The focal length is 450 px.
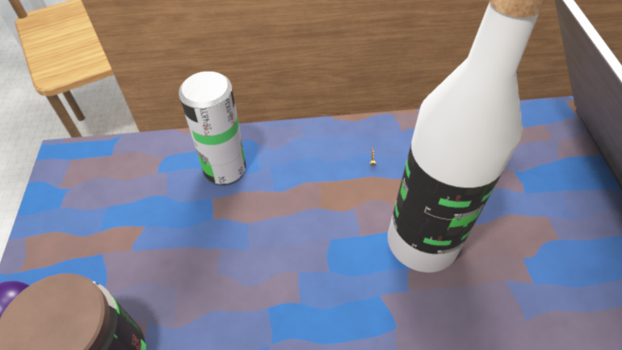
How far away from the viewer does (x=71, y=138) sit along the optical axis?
0.585 meters

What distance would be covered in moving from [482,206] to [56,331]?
1.155 feet

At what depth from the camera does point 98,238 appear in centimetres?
49.5

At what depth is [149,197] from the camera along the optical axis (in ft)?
1.731

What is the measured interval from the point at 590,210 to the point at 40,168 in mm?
655

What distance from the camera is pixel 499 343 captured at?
42.8 centimetres

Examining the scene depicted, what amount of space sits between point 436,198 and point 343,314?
0.155 meters

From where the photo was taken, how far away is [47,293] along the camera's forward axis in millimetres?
347

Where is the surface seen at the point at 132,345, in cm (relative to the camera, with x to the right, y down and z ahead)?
(-15.3, 14.6, 38.4)

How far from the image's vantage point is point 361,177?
54.5 cm

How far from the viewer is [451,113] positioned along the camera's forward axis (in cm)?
31.7

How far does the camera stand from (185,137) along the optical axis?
585mm

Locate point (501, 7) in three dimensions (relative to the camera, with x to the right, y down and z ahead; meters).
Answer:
(0.109, -0.096, 0.260)

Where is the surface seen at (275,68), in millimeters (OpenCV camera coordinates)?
(-75, -222, 933)

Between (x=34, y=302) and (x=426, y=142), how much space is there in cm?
32.4

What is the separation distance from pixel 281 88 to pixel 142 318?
0.640 m

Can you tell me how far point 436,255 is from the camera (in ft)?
1.448

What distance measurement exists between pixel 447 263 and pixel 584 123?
0.295 metres
